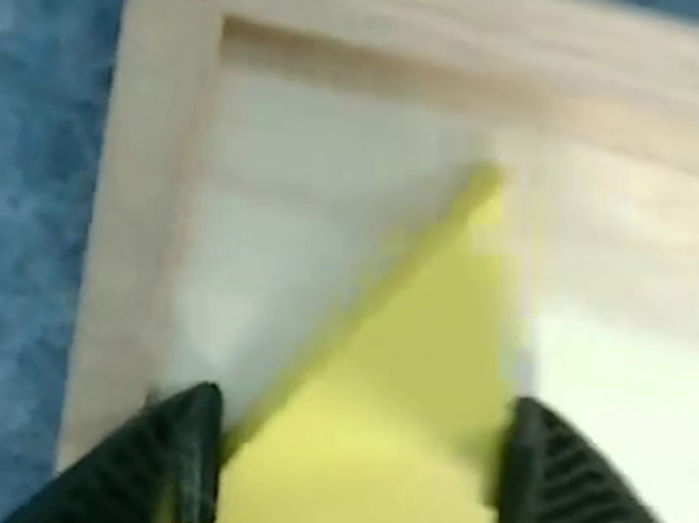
the spot at pixel x=18, y=463 camera depth (mm): 121
depth at the spot at pixel x=629, y=418 (mm): 119
depth reading for the yellow triangle at x=386, y=431 (mm): 114
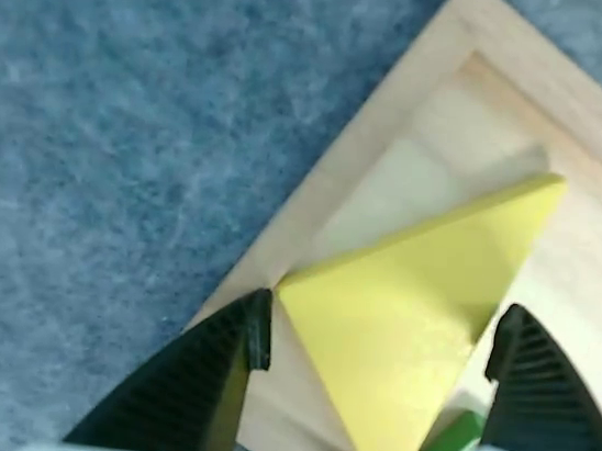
the spot at pixel x=168, y=274 camera depth (mm): 125
depth at the yellow triangle at x=410, y=301 (mm): 113
depth reading for the tray at x=377, y=136 (mm): 106
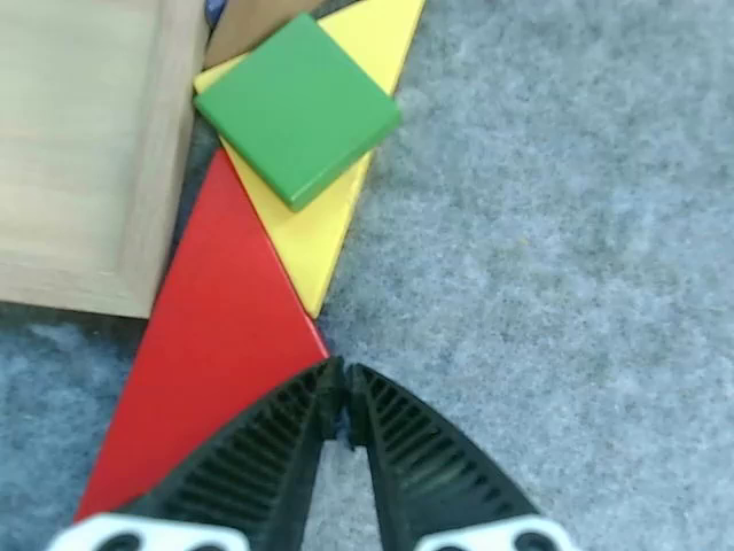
the yellow triangle at x=311, y=247 camera depth (mm): 124
depth at the green square at x=297, y=106 (mm): 119
depth reading for the spot at pixel x=654, y=436 (mm): 135
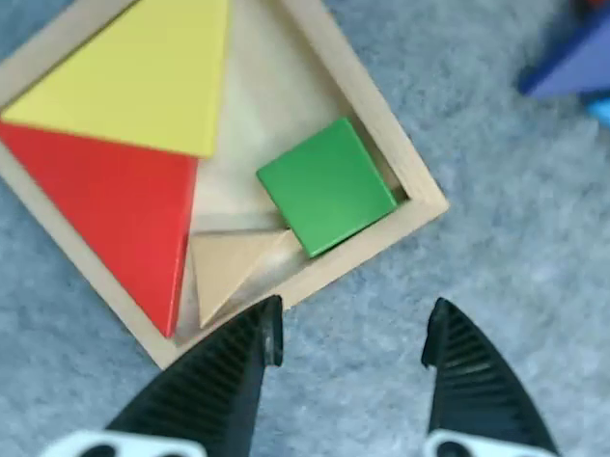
the yellow triangle at x=143, y=69 camera depth (mm): 140
depth at the green square at x=327, y=185 (mm): 145
depth reading for the small wood-coloured triangle at x=224, y=268 (mm): 160
